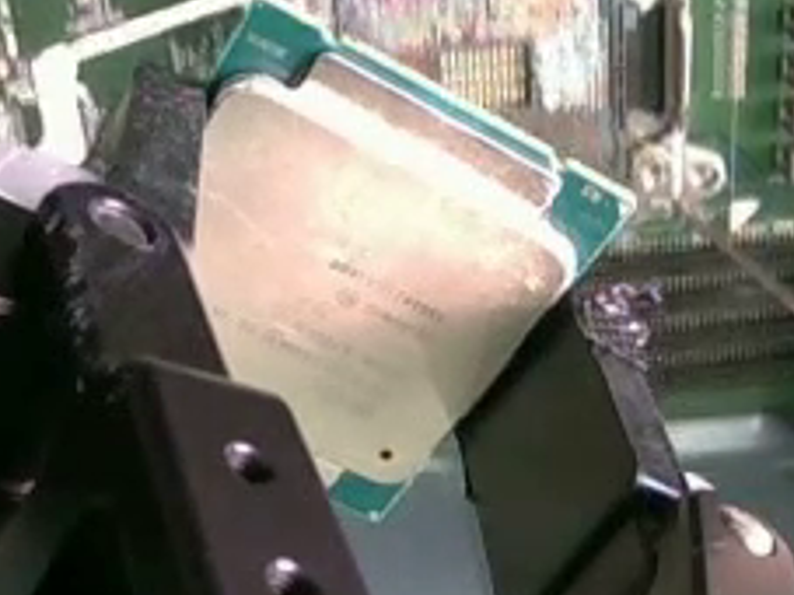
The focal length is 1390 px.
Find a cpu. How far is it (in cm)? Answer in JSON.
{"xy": [390, 246], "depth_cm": 15.2}
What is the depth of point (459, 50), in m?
0.289
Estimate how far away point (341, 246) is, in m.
0.152
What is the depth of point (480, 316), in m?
0.155
